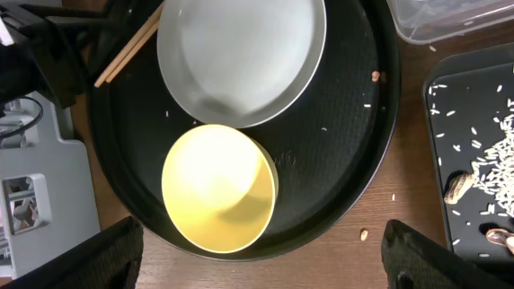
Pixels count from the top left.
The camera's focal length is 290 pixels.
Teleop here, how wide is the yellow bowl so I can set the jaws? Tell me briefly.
For the yellow bowl, the width is 118 mm.
